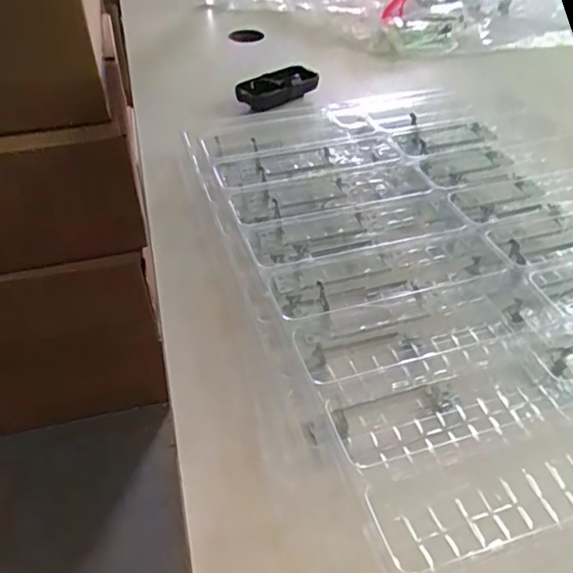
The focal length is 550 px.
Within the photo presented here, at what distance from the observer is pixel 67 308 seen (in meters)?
0.967

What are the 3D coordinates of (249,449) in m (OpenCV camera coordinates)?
(-0.024, 0.103, 0.349)

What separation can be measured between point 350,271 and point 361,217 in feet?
0.214

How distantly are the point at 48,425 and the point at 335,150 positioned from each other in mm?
957

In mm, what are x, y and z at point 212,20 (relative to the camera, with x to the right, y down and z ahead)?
(-126, -456, 948)

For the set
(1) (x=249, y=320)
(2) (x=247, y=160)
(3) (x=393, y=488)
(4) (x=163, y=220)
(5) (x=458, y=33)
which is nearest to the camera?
(3) (x=393, y=488)

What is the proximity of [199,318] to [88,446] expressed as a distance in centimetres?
84.6

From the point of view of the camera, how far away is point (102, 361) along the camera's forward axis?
1097 mm

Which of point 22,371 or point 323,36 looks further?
point 22,371

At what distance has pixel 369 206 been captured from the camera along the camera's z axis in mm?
455

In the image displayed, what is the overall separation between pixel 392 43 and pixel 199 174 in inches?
17.29

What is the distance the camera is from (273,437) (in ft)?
1.143

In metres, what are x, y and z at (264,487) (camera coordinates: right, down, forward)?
(-0.013, 0.118, 0.326)

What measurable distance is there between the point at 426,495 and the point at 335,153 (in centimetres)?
33.7

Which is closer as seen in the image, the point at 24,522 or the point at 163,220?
the point at 163,220

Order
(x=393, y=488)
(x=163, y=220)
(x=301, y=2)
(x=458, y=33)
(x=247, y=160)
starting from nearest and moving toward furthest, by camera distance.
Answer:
(x=393, y=488) < (x=247, y=160) < (x=163, y=220) < (x=458, y=33) < (x=301, y=2)

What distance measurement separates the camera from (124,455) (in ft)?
3.796

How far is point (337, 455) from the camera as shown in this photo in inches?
12.16

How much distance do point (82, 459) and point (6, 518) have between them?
0.692 feet

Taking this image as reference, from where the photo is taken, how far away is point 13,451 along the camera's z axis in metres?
1.155

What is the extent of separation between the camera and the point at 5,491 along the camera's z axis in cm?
116.2

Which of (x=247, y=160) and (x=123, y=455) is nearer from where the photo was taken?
(x=247, y=160)

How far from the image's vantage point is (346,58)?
80.6 centimetres
